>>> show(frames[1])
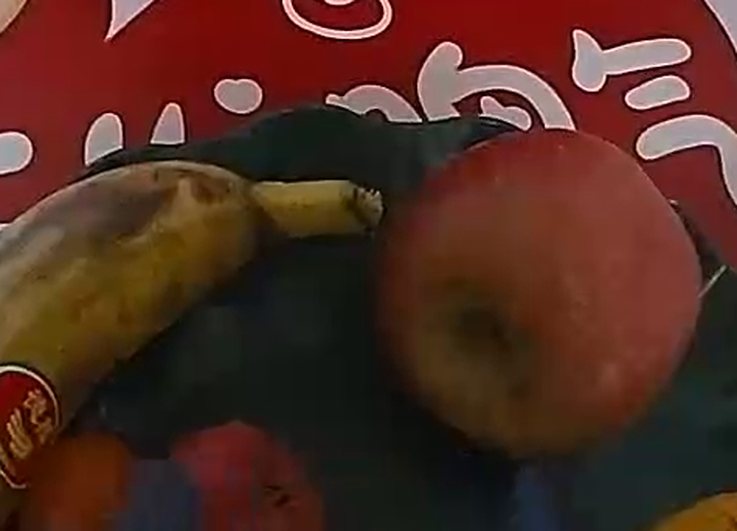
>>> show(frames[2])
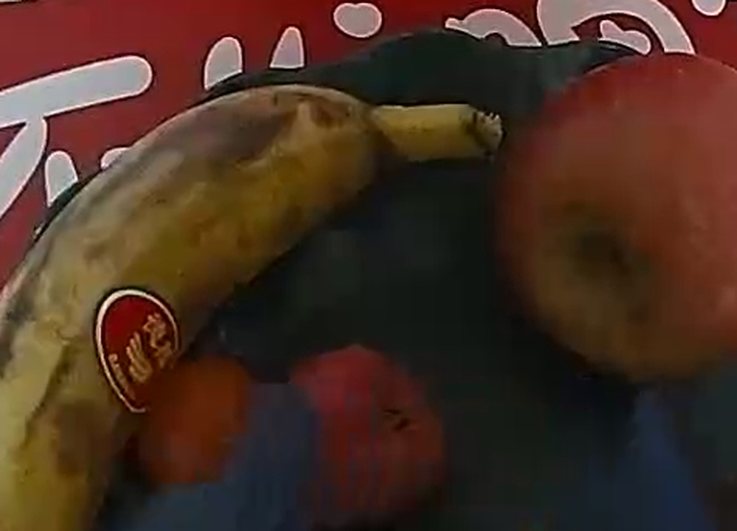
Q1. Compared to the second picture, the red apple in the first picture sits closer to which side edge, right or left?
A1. Left.

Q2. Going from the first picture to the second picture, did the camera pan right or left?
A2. Left.

